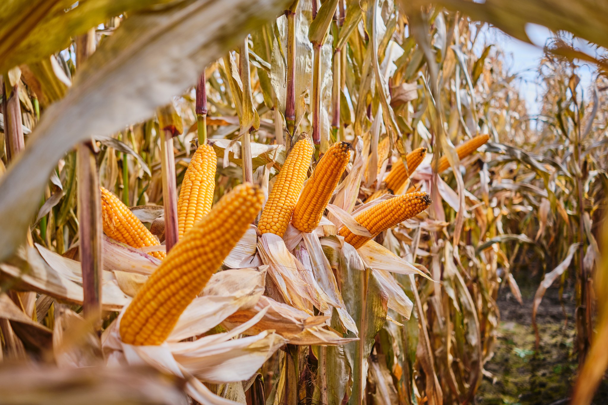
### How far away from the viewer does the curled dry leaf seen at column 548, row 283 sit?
147.5 centimeters

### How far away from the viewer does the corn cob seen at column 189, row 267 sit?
39.4 centimeters

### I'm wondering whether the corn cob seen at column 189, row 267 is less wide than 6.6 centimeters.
Yes

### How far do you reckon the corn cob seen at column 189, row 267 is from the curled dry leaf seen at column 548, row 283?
144.6 centimeters

